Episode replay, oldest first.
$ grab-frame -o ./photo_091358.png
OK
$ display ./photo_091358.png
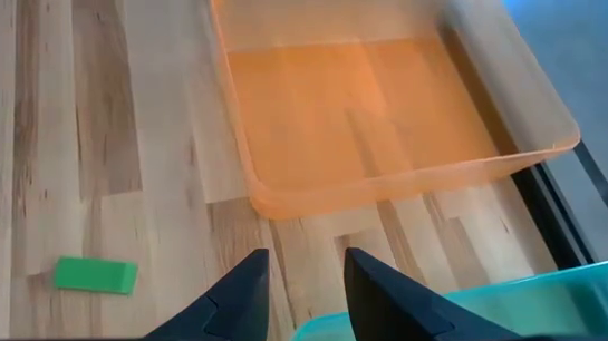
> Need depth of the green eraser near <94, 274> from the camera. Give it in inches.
9.3 inches
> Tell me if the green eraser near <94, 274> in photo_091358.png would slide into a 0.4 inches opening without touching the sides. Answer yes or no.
No
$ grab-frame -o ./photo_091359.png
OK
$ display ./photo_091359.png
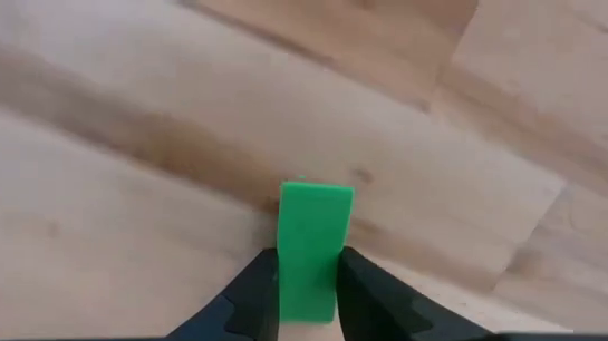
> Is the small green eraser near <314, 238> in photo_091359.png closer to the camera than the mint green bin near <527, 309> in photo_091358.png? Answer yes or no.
Yes
